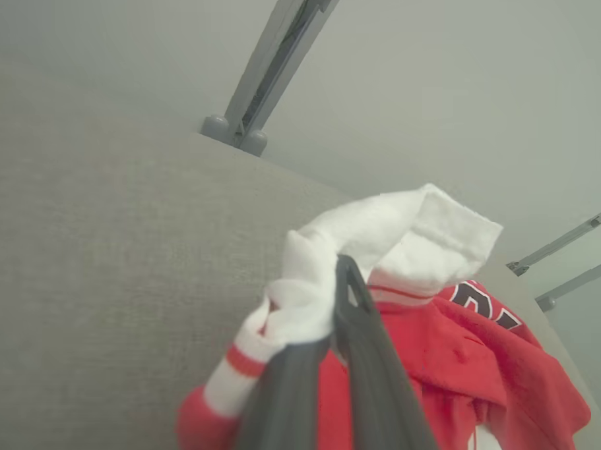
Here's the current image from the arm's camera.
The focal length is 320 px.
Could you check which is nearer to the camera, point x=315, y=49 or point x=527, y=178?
The closer one is point x=315, y=49.
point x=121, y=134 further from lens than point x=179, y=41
No.
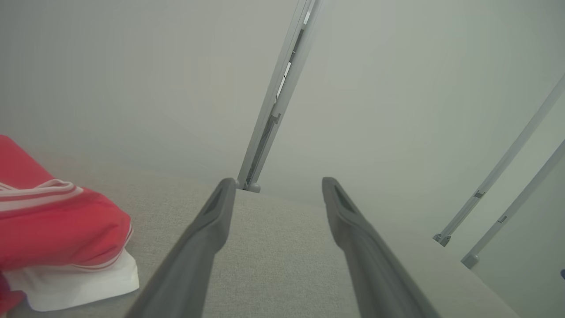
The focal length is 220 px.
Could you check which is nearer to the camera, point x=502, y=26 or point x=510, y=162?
The closer one is point x=502, y=26.
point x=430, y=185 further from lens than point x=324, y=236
Yes.
